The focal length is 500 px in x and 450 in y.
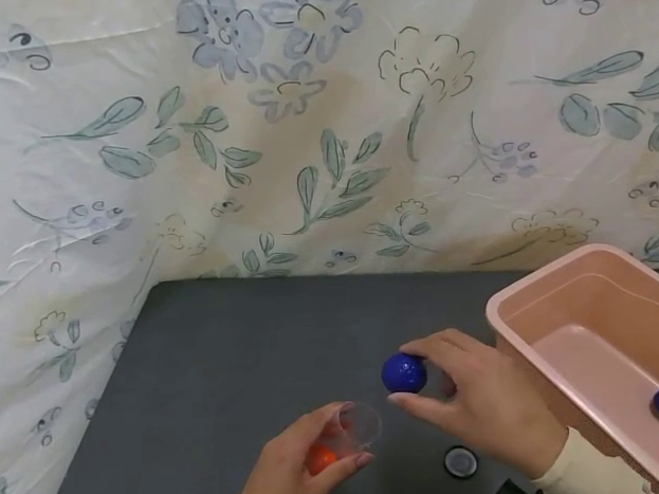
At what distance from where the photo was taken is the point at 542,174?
0.655 meters

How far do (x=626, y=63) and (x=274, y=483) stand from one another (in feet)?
1.964

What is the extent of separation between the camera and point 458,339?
0.427 metres

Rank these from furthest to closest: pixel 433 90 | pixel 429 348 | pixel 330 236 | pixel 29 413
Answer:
pixel 330 236
pixel 29 413
pixel 433 90
pixel 429 348

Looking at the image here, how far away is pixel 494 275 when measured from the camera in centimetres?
88.3

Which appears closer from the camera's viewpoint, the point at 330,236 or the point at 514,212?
the point at 514,212

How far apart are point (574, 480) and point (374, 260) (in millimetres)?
543

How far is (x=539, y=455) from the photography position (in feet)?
1.151

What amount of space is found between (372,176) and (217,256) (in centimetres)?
35.6

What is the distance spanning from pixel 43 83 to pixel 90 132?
0.067 m

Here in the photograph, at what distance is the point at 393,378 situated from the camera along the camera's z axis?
1.441 ft

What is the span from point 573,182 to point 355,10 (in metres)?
0.385

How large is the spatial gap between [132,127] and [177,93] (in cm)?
7.0

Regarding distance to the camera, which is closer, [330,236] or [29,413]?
[29,413]

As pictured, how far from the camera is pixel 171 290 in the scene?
36.42 inches

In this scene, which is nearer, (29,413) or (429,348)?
(429,348)

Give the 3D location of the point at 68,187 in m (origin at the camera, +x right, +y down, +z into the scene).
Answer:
(-0.299, -0.077, 0.603)

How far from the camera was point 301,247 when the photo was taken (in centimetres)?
81.7

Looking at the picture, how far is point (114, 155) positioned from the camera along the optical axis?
59.6 centimetres

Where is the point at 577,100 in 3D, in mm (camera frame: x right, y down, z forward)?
(295, -193, 562)

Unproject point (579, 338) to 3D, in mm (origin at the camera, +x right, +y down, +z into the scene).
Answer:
(381, 155, 725)

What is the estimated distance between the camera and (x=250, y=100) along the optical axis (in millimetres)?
576

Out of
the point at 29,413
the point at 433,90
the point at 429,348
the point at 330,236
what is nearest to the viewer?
the point at 429,348
